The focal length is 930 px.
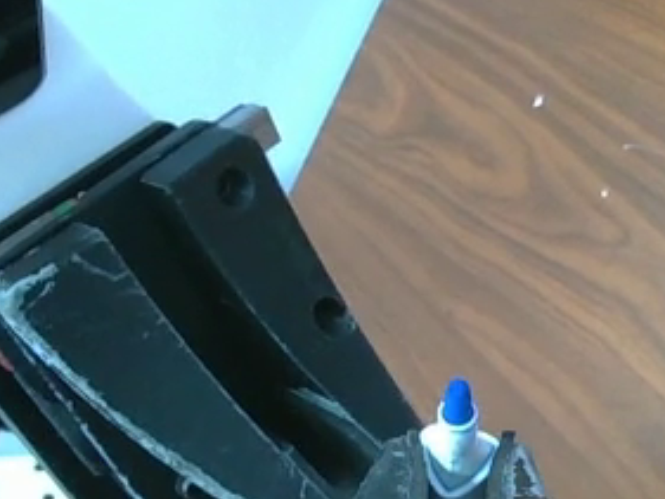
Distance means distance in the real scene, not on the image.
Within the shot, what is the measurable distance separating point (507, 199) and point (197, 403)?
0.394 meters

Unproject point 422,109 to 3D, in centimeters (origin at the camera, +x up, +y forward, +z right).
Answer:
(9.4, 64.3, 6.2)

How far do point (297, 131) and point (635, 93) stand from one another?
0.348 metres

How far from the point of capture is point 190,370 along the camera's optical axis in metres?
0.178

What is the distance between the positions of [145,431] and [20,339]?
0.088 feet

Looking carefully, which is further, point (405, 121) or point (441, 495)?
point (405, 121)

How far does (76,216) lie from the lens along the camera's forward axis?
18.2cm

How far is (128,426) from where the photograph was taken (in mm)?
173

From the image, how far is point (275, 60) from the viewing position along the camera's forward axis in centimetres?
76.2

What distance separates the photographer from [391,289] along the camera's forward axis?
2.032 ft

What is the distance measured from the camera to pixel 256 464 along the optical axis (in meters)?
0.177

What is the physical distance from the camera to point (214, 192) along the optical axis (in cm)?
18.6

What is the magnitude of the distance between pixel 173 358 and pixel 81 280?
2.1cm

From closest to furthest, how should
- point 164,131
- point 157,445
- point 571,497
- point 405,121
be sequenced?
point 571,497
point 157,445
point 164,131
point 405,121

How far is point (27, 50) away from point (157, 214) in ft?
0.119

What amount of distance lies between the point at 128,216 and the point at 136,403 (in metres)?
0.037

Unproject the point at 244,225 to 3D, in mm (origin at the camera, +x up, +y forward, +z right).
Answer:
(4, 188, -17)

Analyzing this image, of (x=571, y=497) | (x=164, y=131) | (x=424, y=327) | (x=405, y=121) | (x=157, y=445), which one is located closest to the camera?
(x=571, y=497)

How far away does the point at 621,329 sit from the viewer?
446 millimetres

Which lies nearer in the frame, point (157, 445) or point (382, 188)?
point (157, 445)

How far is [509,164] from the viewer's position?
1.808 feet

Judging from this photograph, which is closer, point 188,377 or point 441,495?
point 441,495

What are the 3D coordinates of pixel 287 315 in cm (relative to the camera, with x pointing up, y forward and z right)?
(-1.3, 18.9, -0.9)
